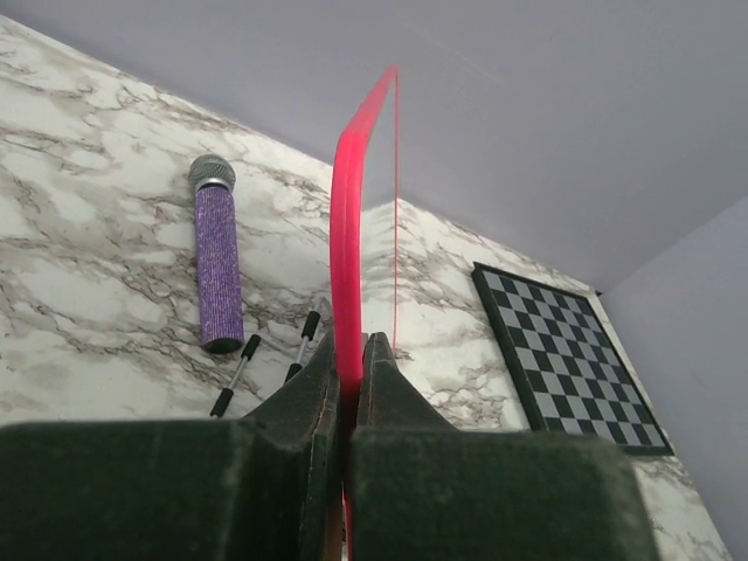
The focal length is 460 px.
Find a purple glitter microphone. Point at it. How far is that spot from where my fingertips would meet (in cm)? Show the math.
Where the fingertips would meet: at (357, 343), depth ~ 14.9 cm
Purple glitter microphone: at (212, 175), depth ~ 49.2 cm
Forward = object depth - fingertip depth = 49.2 - 14.9 = 34.3 cm
Right of the fingertips ~ -17.2 cm
Down from the fingertips ~ -13.7 cm
Total distance = sqrt(forward**2 + right**2 + down**2) = sqrt(34.3**2 + (-17.2)**2 + (-13.7)**2) = 40.7 cm
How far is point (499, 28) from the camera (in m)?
0.60
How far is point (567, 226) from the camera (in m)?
0.88
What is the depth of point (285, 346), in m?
0.47
